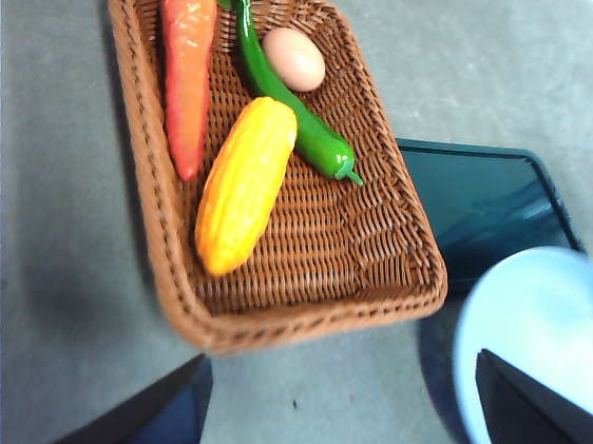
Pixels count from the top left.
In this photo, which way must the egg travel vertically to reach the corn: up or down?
down

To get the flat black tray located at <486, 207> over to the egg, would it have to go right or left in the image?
left

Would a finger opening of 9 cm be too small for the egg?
no

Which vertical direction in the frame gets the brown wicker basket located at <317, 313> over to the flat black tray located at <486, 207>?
up

